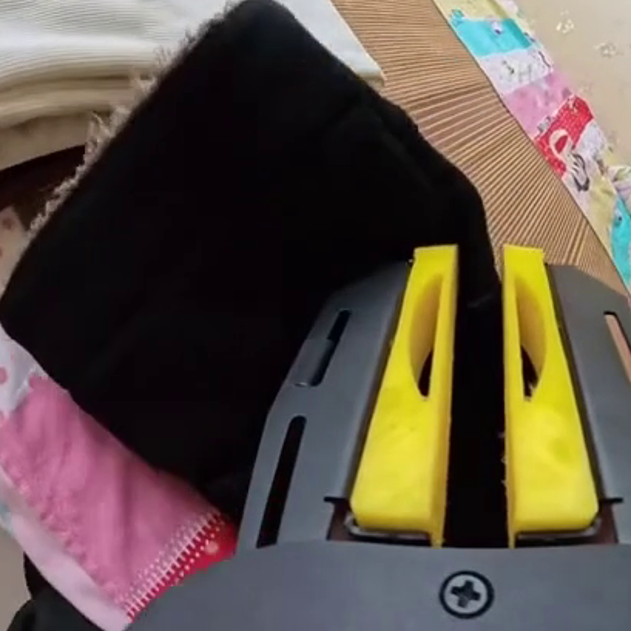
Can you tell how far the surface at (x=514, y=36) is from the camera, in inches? 53.9 inches
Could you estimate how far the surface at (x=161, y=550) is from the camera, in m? 0.320 metres
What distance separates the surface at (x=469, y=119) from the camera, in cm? 88.4 centimetres
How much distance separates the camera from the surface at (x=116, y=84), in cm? 31.2 centimetres
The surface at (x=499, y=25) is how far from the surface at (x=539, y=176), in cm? 82.4 centimetres
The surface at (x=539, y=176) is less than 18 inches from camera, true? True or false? false
